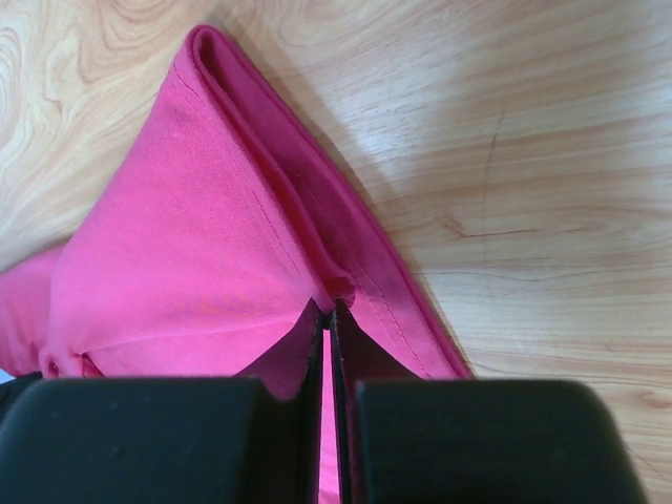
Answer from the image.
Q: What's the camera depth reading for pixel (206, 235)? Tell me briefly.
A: That's 16.6cm.
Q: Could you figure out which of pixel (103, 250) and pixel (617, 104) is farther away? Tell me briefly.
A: Probably pixel (103, 250).
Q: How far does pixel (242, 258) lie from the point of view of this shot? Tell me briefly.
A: I'd say 16.4cm.
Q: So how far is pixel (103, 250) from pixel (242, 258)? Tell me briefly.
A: Around 9.9cm, point to point.
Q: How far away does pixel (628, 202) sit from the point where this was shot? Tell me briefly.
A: That's 9.2cm.
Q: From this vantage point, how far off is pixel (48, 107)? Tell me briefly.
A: 17.3cm.
